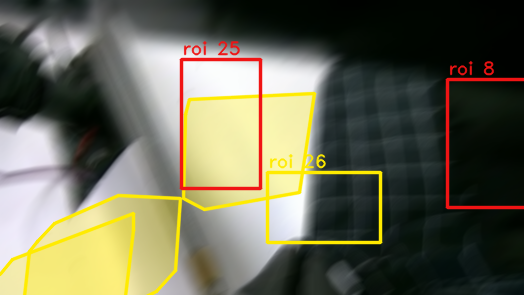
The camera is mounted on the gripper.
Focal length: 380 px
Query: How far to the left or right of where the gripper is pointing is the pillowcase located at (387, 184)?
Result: Right by 54 millimeters.
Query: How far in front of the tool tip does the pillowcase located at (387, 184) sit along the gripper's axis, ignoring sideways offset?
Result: About 101 millimeters.
